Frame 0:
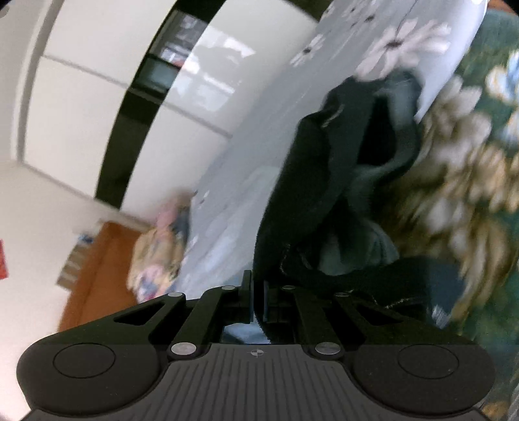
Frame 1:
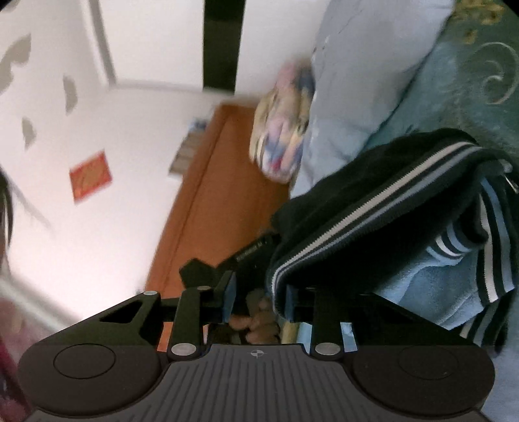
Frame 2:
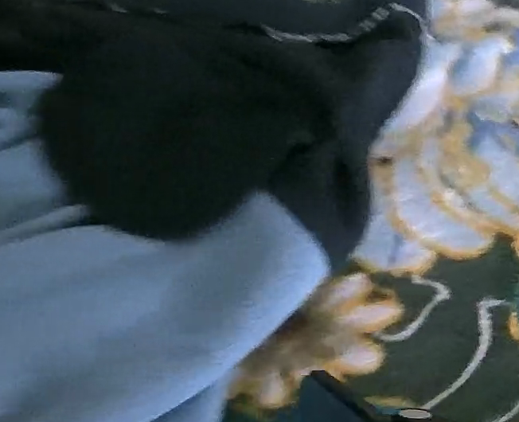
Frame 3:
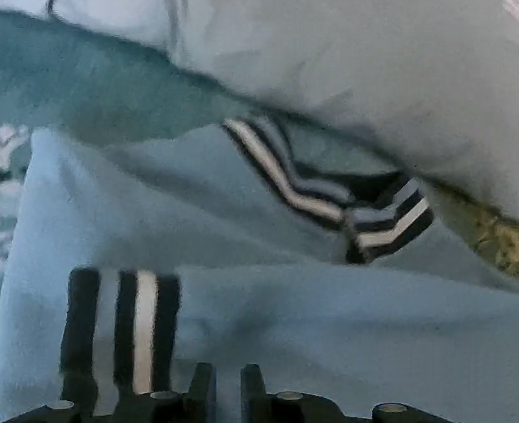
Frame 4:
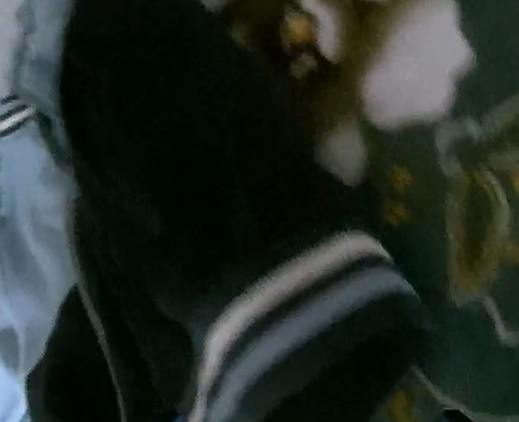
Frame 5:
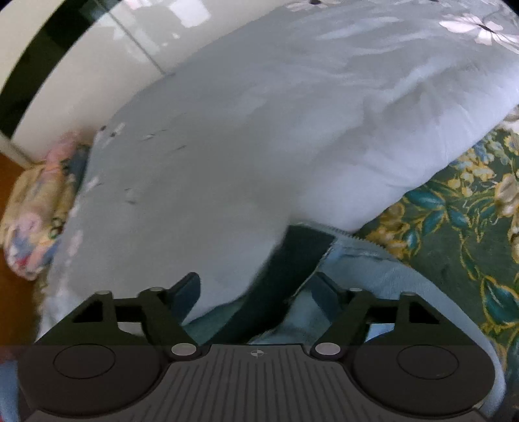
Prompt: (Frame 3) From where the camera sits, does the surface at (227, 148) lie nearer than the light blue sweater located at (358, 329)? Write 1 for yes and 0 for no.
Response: 0

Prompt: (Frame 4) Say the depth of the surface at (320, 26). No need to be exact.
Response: It's 0.2m away.

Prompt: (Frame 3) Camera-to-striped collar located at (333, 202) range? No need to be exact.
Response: Estimated at 0.3m.

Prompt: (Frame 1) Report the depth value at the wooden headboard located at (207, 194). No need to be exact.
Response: I'd estimate 1.3m.

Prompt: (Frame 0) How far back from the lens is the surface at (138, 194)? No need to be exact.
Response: Around 1.8m.

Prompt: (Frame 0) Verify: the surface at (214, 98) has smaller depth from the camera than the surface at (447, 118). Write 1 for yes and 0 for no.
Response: 0

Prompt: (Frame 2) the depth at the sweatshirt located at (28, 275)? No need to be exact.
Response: I'd say 0.2m.

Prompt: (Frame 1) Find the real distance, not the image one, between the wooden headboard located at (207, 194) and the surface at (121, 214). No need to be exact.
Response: Approximately 0.6m.

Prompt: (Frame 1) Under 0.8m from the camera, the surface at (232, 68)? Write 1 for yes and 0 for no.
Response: 0

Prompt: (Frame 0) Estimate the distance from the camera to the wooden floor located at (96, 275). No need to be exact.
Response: Close to 1.3m.

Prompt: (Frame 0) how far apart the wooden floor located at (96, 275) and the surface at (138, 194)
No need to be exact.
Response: It comes to 0.8m.

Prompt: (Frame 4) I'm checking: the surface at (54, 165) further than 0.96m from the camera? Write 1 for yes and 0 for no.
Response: 0

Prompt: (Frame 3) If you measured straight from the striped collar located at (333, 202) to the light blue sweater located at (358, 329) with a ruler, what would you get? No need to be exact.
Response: I get 0.1m.

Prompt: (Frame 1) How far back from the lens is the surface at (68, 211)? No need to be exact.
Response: It's 1.3m away.

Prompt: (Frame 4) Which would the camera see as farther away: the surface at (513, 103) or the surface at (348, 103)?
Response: The more distant is the surface at (348, 103).

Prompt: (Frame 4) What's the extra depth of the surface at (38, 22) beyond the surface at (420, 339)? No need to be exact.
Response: My estimate is 0.3m.

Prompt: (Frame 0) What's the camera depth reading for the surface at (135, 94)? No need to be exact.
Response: The depth is 1.4m.

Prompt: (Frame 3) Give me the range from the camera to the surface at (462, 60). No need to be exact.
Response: It's roughly 0.4m from the lens.

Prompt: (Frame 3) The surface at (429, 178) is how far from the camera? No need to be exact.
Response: Estimated at 0.4m.

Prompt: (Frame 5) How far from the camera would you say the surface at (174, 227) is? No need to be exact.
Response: Looks like 0.3m.

